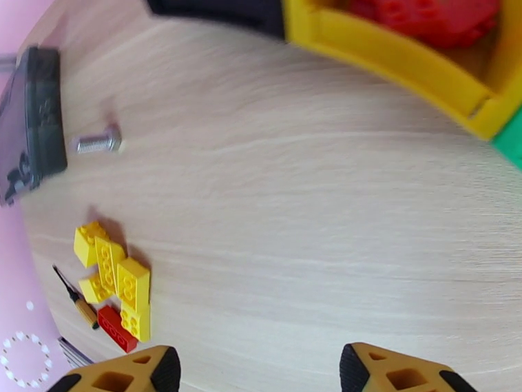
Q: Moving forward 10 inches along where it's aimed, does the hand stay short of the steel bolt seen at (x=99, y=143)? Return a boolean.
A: false
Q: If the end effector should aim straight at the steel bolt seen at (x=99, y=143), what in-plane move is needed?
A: Translate 6 inches left and 1 inch up.
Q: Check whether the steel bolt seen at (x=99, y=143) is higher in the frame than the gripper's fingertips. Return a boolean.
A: True.
